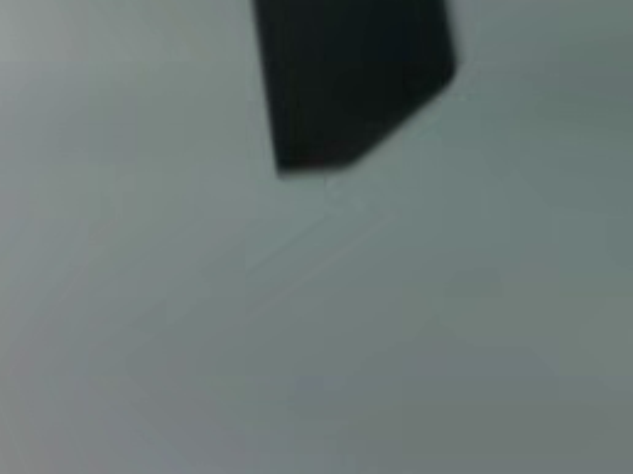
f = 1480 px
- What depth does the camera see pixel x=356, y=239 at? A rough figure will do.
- 25 centimeters
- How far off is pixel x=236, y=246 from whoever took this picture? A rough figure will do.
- 25 centimeters
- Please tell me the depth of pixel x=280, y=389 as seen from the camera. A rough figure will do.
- 24 centimeters
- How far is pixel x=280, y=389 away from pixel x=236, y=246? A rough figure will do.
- 3 centimeters
